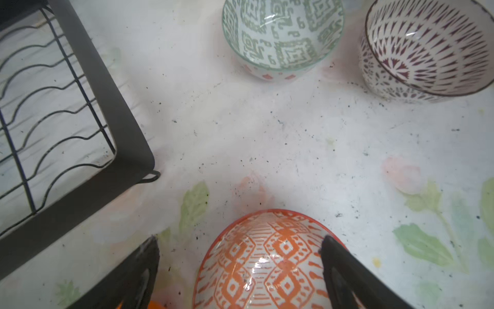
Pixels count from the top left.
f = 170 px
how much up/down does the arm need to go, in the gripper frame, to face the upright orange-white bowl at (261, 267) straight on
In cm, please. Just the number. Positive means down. +8.1
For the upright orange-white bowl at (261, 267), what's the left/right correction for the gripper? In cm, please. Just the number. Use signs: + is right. +1.9
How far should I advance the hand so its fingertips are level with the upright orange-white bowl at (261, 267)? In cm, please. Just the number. 3.7
